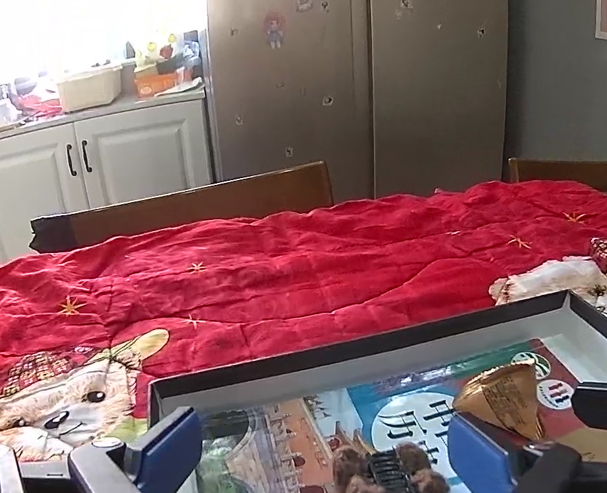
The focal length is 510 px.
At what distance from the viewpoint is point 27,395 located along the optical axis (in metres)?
0.348

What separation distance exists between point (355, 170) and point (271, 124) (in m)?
0.288

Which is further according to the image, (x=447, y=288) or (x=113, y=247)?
(x=113, y=247)

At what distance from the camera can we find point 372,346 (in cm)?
33.7

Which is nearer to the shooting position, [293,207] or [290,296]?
[290,296]

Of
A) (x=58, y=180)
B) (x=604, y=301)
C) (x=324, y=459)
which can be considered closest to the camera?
(x=324, y=459)

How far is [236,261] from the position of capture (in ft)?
1.704

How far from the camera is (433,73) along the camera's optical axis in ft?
4.747

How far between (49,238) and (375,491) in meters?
0.644

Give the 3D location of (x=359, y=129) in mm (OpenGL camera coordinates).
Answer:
(159, 343, -1465)

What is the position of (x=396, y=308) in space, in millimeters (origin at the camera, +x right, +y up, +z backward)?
(79, -52, -427)

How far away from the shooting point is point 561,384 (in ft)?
1.035

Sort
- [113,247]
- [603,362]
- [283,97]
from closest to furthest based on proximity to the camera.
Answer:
[603,362], [113,247], [283,97]

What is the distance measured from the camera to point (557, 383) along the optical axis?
1.042 feet

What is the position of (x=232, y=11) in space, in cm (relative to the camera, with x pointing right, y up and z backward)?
(-19.3, 62.9, -125.7)

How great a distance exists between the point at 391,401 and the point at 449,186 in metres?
1.369

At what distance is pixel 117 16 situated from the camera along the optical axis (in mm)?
1901

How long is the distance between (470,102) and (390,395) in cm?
138.9

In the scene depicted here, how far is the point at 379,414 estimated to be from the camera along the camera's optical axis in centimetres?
30.8

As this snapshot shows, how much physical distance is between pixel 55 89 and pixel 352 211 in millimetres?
1613

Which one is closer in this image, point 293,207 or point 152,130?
point 293,207

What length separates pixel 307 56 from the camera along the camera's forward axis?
1.351 metres

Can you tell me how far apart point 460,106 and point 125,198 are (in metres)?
1.166
